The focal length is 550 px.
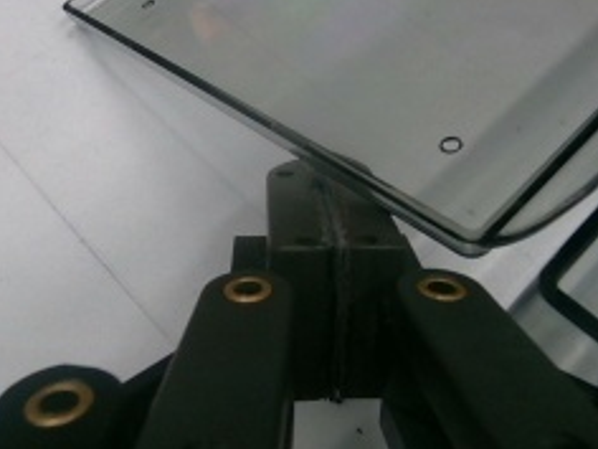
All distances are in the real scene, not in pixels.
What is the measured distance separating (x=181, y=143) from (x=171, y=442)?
0.082m

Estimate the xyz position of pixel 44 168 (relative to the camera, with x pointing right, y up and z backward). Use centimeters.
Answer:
(-5.7, 1.3, -12.2)

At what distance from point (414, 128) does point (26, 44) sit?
99 mm

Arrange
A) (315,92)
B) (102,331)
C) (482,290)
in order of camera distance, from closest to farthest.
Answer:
1. (482,290)
2. (102,331)
3. (315,92)

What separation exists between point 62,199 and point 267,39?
61 millimetres

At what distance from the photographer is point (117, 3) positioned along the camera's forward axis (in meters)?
0.143

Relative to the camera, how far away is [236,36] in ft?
0.447

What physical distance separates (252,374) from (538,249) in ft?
0.229

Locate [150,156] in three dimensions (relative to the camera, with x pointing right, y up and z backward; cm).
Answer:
(-3.3, 1.5, -12.2)

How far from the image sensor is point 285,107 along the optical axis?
0.126m

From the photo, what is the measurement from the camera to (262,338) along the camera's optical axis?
70 millimetres

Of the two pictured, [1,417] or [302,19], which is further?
[302,19]

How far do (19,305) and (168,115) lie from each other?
5.2cm

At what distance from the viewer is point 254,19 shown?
139 millimetres

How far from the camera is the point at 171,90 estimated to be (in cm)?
13.0

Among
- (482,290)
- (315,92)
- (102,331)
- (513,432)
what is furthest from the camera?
(315,92)

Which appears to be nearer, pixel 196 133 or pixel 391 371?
pixel 391 371

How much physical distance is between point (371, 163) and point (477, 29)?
0.053 m

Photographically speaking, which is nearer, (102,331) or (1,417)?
(1,417)

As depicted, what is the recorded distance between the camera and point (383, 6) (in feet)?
0.453

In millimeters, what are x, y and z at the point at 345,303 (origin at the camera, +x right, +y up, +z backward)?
(8, -13, -89)

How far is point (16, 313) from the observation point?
108 mm

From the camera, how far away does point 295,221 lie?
9.6cm
